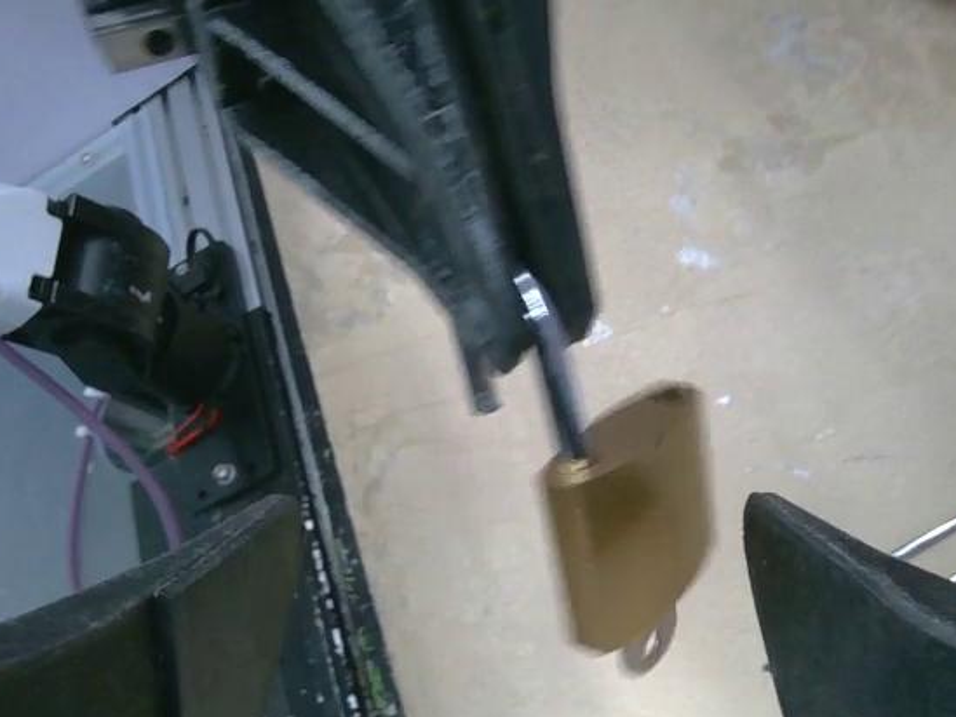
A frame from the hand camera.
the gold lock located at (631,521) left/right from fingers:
right 0.9 in
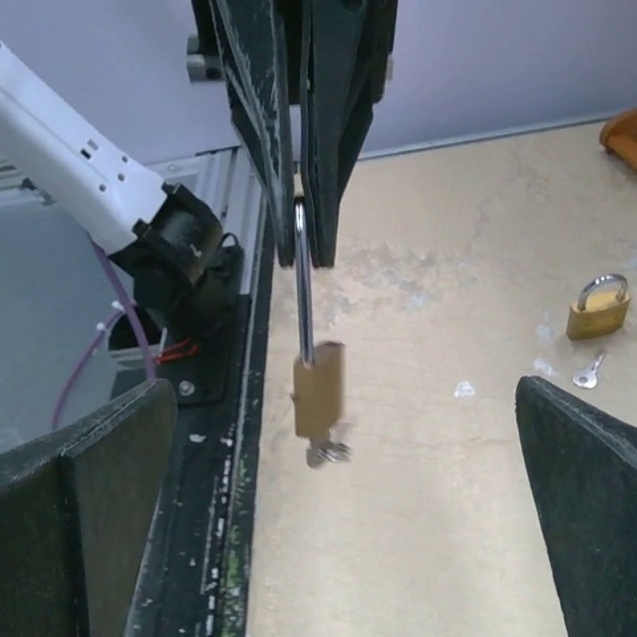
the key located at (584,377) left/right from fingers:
right 7.7 in
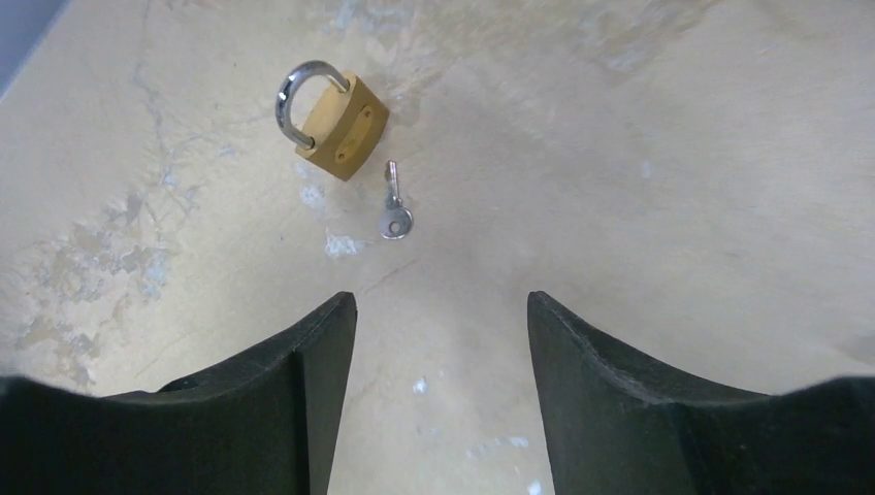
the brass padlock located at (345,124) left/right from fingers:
left 1.9 in
